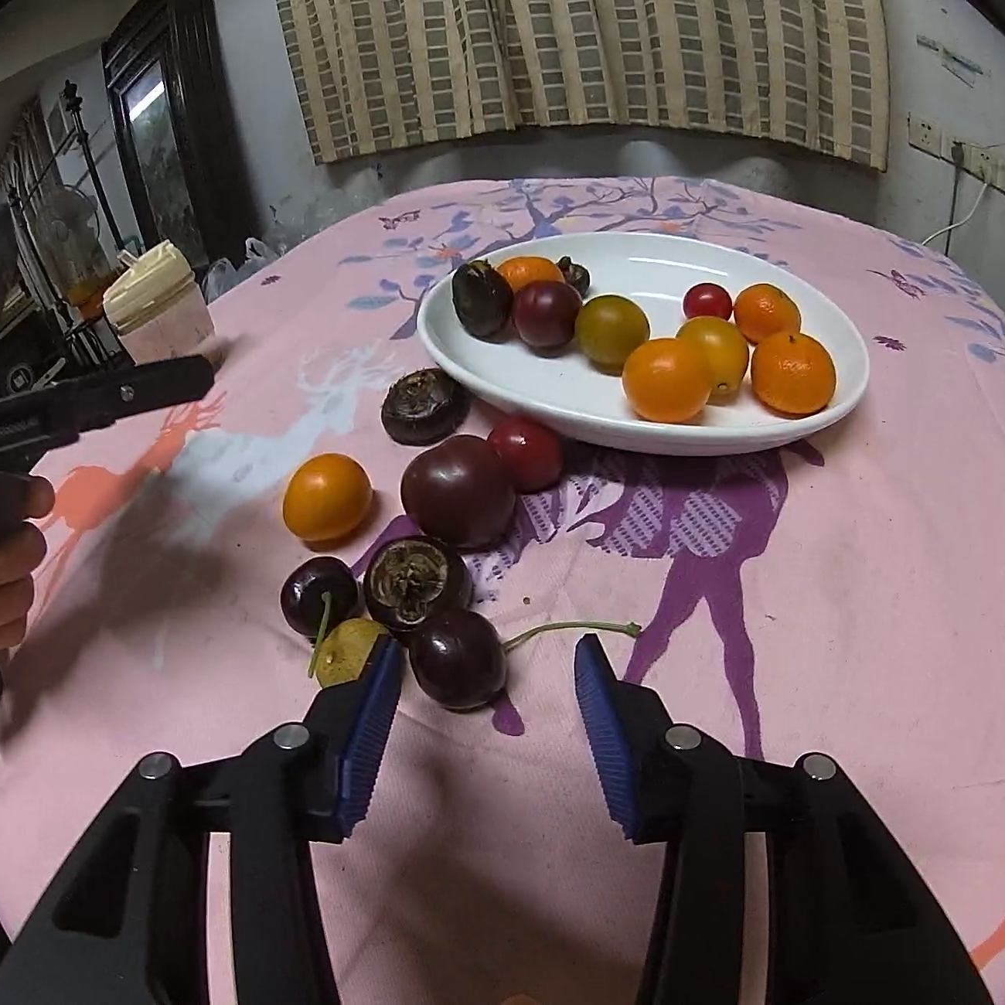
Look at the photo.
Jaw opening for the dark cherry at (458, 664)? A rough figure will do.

Around 3 cm

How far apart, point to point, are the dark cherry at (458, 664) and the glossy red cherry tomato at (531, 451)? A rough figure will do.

Around 9 cm

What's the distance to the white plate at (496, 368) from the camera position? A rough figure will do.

Around 24 cm

